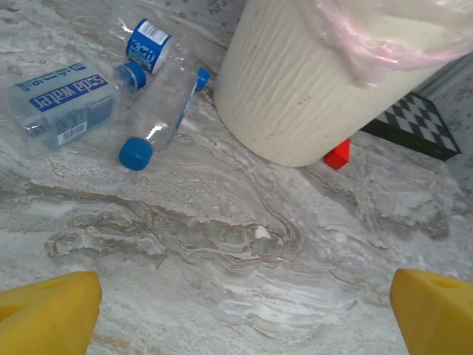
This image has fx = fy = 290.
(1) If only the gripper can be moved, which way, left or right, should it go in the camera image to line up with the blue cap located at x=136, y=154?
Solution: left
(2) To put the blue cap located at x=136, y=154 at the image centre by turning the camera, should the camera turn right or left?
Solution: left
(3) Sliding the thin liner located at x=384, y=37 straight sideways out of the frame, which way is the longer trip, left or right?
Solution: left
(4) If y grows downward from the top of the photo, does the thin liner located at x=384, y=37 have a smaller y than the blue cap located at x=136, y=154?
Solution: yes
